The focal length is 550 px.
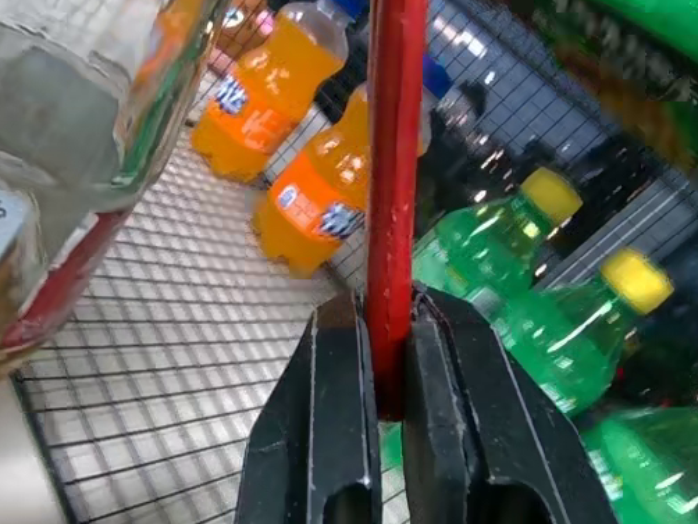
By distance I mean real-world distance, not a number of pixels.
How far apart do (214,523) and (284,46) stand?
293 millimetres

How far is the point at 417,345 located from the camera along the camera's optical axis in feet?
0.250

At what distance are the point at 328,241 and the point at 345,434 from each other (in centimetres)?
28.3

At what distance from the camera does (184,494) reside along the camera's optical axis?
18.9 centimetres

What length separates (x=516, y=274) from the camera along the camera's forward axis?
11.32 inches

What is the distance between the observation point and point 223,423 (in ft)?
0.738

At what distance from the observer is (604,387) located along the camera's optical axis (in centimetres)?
25.3

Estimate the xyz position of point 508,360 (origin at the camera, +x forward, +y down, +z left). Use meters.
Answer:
(0.072, 0.013, -0.021)

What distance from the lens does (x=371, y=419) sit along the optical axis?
6.5 centimetres

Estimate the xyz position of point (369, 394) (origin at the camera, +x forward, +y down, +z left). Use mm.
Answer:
(68, 16, -2)

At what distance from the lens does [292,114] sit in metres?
0.379

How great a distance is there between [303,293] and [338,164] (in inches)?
3.45

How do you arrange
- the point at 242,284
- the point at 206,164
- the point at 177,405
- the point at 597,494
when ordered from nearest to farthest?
the point at 597,494 → the point at 177,405 → the point at 242,284 → the point at 206,164

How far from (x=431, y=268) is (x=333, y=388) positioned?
230 mm

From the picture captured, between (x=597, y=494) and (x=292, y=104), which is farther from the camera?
(x=292, y=104)

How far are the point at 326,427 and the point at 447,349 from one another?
0.022 meters

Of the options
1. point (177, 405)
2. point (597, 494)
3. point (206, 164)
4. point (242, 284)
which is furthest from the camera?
point (206, 164)

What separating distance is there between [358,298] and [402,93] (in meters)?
0.033

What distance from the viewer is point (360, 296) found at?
9.0cm

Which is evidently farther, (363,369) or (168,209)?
(168,209)

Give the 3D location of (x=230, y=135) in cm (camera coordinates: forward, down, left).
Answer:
(38.2, -8.9, 8.3)

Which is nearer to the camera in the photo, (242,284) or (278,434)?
(278,434)

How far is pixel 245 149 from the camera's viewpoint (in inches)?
15.08
